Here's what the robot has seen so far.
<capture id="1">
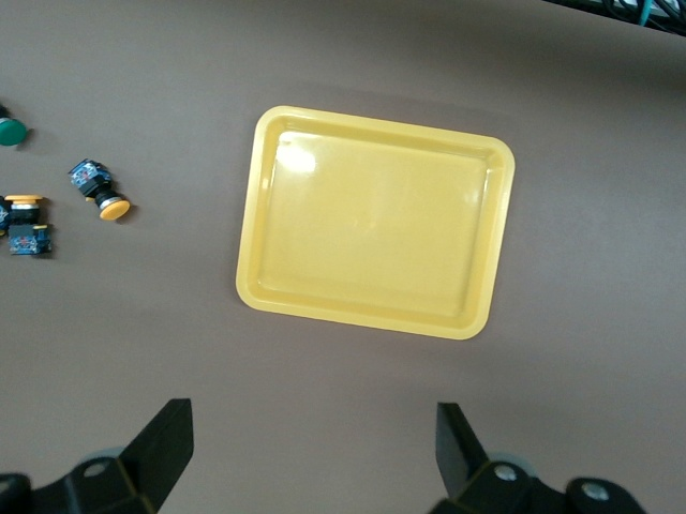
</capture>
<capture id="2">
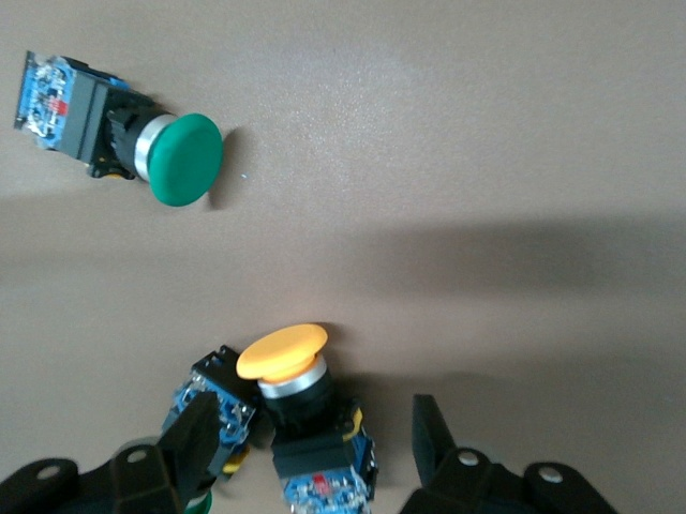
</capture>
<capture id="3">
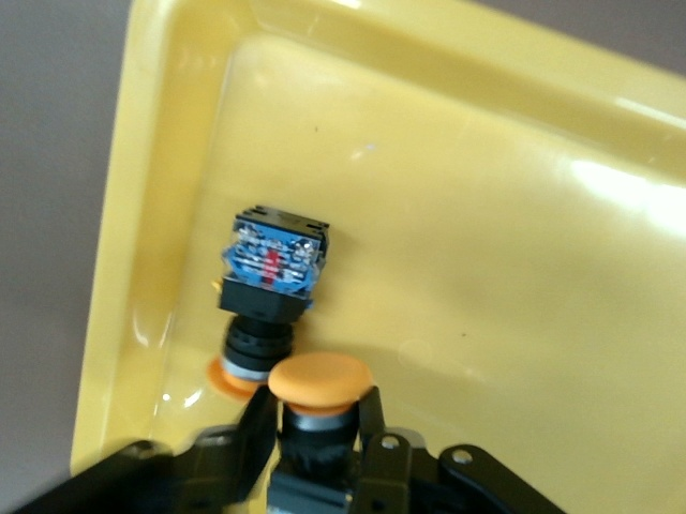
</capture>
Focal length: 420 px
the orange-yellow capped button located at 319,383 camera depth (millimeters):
144
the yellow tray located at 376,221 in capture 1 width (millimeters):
340
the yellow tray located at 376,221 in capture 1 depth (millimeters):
562
